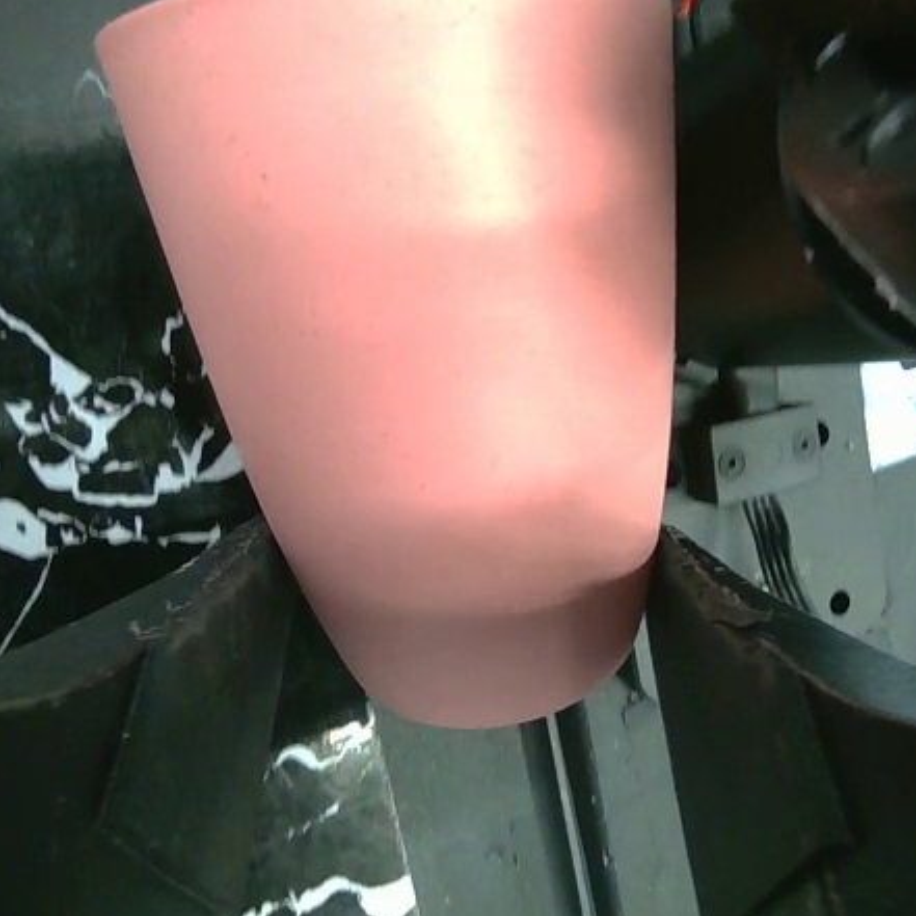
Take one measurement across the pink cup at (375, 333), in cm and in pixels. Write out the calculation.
Physical span: about 6.4 cm
Opposite edges: (198, 340), (675, 323)
Span in the image = sqrt((675 - 198)^2 + (340 - 323)^2) = 477 px
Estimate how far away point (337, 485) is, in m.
0.105
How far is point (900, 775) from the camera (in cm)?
6.1
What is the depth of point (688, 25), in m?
0.159
